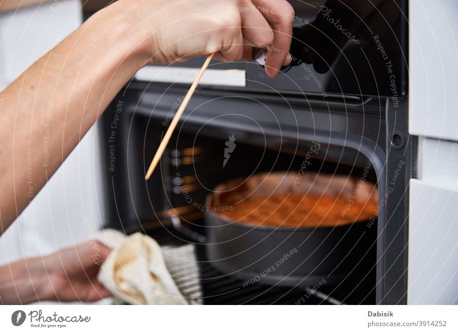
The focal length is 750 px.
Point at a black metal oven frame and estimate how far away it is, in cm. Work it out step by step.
Location: (295, 127)
Opposite edges: (102, 127), (411, 175)
Size in pixels = √((411 - 102)² + (175 - 127)²) = 313 px
True size ≈ 50.0 cm
Distance = focal length · true size / size in pixels = 750 · 50.0 / 313 = 119.8 cm
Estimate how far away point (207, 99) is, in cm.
135.7
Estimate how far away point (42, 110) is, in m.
1.119
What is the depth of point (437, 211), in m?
1.023
